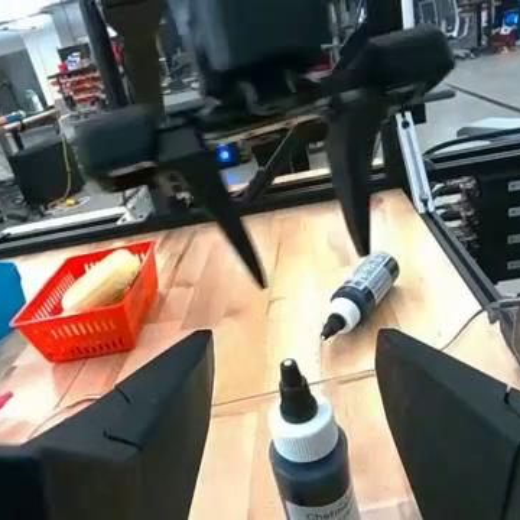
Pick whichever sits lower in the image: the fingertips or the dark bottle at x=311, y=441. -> The dark bottle at x=311, y=441 is lower in the image.
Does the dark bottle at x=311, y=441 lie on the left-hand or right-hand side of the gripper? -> From what I can see, right.
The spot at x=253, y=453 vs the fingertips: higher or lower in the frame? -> The spot at x=253, y=453 is lower in the frame.
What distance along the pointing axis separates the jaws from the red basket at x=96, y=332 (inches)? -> About 11.5 in along the axis.
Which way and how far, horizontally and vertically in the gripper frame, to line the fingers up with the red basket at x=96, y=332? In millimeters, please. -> The alignment correction needed for the red basket at x=96, y=332 in the gripper's own frame is 160 mm to the left and 154 mm down.
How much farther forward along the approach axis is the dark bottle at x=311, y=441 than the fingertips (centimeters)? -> The dark bottle at x=311, y=441: 4.1 cm.
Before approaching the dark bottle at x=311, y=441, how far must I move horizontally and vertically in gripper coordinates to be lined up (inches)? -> Go 0.4 in to the right and 2.5 in down.
